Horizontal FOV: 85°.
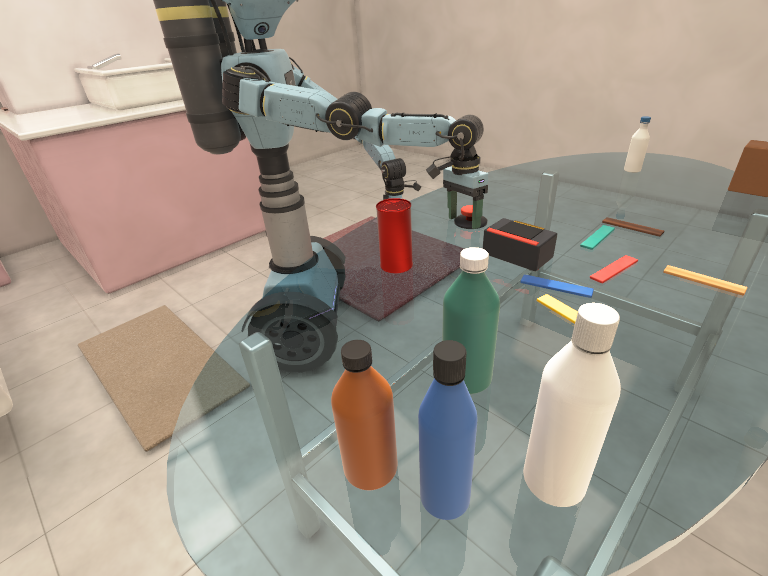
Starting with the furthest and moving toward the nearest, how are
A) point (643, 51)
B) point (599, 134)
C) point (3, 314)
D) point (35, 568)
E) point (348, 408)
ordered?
point (599, 134), point (643, 51), point (3, 314), point (35, 568), point (348, 408)

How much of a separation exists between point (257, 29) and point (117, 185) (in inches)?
53.53

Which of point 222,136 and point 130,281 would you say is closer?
point 222,136

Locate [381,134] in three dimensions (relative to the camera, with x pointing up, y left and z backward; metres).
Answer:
(0.370, 0.006, -1.018)

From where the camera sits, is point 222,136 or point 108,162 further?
point 108,162

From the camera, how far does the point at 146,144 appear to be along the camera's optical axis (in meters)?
2.154

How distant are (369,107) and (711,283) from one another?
82.6 centimetres

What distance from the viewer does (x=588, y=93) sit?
2902 millimetres

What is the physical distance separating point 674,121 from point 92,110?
11.039 feet

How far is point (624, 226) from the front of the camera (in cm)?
100.3

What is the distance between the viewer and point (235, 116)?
4.245ft

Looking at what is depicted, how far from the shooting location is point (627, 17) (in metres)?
2.575

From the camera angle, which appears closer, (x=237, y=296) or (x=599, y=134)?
(x=237, y=296)

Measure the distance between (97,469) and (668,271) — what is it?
5.587 ft

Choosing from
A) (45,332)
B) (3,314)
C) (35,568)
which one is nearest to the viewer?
(35,568)

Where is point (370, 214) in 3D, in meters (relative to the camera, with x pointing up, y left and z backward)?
(0.520, 0.095, -2.984)

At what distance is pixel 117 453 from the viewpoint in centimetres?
141.9

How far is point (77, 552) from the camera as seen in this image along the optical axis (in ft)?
3.790

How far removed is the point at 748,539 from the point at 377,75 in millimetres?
4210

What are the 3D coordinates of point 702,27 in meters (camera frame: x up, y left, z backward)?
(1.457, -1.781, -2.360)

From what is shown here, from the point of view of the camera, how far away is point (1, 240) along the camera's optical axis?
2726 mm

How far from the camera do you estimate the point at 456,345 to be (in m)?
0.363

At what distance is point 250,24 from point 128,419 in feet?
4.478
